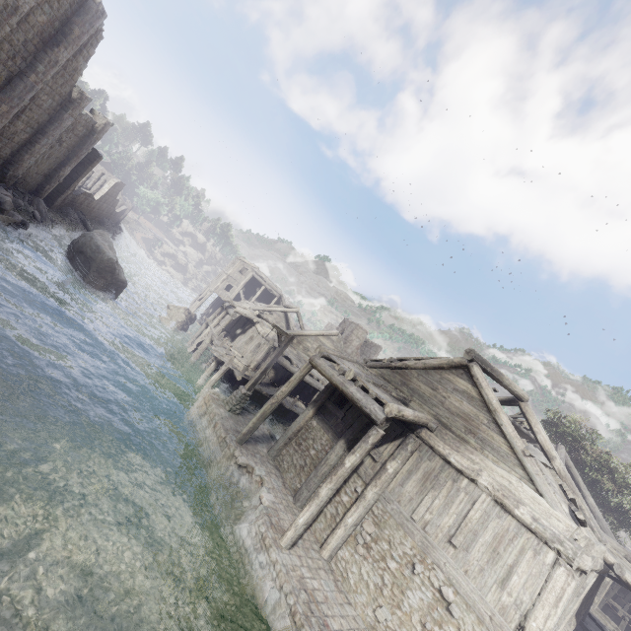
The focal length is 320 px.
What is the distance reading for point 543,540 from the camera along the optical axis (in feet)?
25.8

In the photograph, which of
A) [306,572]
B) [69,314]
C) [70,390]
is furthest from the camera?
[69,314]

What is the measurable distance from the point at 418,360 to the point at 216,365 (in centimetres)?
1379

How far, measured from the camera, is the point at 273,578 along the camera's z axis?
27.6ft

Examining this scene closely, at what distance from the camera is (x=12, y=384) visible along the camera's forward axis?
939cm

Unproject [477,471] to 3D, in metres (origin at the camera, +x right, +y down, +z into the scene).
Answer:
(4.84, 4.67, 9.42)

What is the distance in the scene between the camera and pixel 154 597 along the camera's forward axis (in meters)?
6.87

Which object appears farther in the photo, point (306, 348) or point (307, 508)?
point (306, 348)

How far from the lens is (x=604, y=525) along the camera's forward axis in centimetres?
1658

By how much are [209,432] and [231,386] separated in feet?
28.1

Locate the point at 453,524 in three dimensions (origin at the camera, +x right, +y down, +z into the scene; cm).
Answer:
(399, 605, 916)

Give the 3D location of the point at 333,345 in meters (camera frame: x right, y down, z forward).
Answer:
(1.46, 2.41, 25.28)

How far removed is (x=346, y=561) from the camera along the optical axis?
10.3m

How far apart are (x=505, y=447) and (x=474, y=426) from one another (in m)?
1.01

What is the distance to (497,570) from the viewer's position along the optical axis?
8.05 meters

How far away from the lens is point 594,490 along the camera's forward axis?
22375 mm

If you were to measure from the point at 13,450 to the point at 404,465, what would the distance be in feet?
36.2

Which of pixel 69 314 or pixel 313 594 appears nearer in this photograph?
pixel 313 594

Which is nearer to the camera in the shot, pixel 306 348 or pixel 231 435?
pixel 231 435

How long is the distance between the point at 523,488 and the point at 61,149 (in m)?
36.0

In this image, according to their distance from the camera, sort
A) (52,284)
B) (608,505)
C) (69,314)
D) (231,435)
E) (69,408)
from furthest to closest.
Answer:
1. (608,505)
2. (52,284)
3. (69,314)
4. (231,435)
5. (69,408)

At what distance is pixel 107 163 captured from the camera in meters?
78.1

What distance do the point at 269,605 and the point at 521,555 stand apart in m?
6.51
